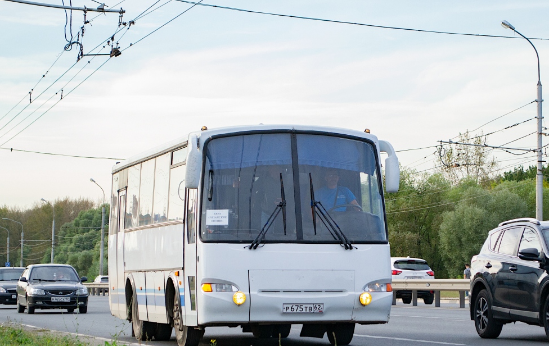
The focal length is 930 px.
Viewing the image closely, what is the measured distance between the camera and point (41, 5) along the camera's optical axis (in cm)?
1700

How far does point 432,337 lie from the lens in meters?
14.6

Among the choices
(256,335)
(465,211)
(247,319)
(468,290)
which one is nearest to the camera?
(247,319)

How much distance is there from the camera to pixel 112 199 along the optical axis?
1765 centimetres

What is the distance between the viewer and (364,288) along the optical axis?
12.1m

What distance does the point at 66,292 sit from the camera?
2985 centimetres

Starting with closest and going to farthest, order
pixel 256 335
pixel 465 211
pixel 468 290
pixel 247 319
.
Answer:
pixel 247 319, pixel 256 335, pixel 468 290, pixel 465 211

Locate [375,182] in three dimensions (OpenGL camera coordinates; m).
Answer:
(1.37, -0.13, -12.64)

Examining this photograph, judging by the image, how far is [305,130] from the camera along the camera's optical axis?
12.5m

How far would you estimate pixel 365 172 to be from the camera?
41.4 feet

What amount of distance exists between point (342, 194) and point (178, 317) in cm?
290

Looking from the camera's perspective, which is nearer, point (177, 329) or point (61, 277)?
point (177, 329)

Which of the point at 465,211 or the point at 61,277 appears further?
the point at 465,211

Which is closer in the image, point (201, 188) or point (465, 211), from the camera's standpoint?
point (201, 188)

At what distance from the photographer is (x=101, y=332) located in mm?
17977

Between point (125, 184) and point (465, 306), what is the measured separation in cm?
1768

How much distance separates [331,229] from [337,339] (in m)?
2.00

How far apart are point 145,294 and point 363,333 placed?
410 centimetres

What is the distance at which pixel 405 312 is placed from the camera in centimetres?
2594

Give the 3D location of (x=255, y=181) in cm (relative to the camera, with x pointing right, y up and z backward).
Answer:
(-24, -11, -1208)

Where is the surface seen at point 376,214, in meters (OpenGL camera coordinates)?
(1.36, -0.55, -12.46)

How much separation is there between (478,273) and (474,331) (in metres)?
1.85

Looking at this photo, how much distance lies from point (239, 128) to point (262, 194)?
98cm
